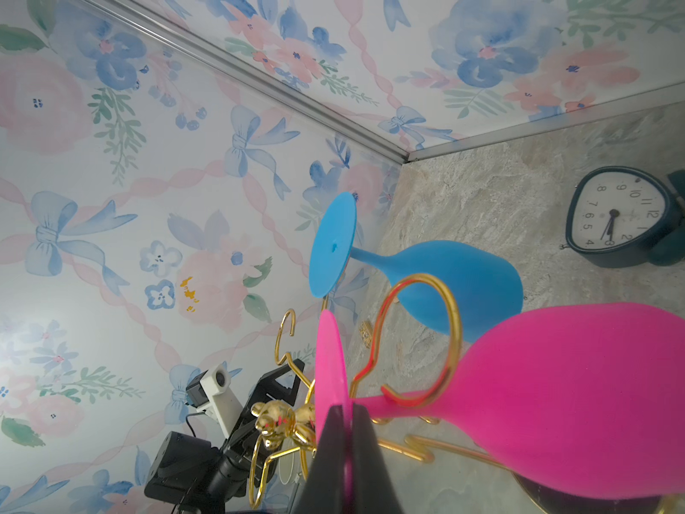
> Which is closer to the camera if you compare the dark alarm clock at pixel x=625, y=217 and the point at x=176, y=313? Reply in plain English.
Between the dark alarm clock at pixel x=625, y=217 and the point at x=176, y=313, the one that comes first in depth is the dark alarm clock at pixel x=625, y=217.
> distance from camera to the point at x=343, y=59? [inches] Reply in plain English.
Relative to the camera, the point at x=343, y=59 sits at a depth of 19.2 inches.
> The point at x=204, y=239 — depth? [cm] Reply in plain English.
The camera is separated from the point at x=204, y=239 by 63.8 centimeters.
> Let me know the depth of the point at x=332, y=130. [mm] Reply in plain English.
In this image, the depth of the point at x=332, y=130 is roughly 717 millimeters.
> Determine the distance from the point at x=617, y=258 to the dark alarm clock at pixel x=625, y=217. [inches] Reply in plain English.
The actual distance between the point at x=617, y=258 and the dark alarm clock at pixel x=625, y=217 is close to 1.5 inches.
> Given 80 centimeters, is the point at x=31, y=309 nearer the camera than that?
yes
